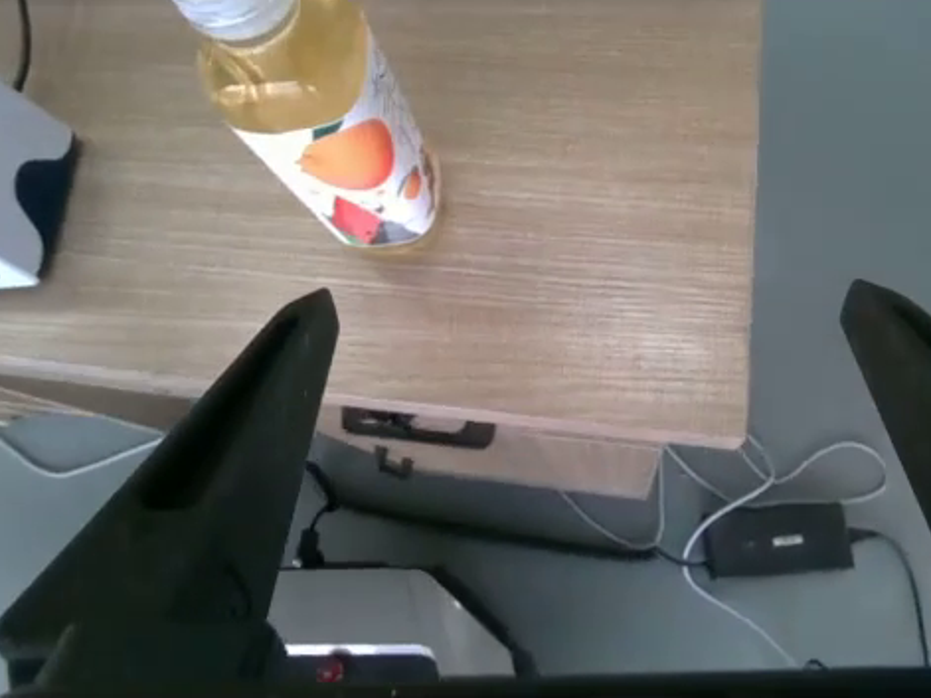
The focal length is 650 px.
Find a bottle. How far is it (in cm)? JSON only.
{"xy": [293, 66], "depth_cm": 23.3}
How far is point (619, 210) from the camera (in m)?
0.368
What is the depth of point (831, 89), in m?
1.204
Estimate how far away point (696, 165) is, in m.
0.374
